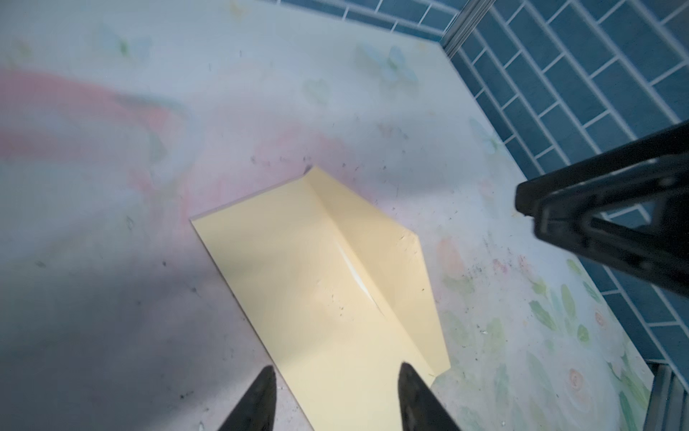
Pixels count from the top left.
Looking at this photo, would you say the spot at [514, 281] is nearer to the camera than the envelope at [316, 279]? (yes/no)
No.

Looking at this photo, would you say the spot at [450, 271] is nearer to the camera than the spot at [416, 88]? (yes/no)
Yes.

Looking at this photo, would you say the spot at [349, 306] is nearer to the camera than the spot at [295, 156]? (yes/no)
Yes.

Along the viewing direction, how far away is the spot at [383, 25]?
Close to 481 mm.

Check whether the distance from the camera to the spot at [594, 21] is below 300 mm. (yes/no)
No.

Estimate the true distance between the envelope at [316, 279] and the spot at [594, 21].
610 mm

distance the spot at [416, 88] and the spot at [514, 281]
334 mm

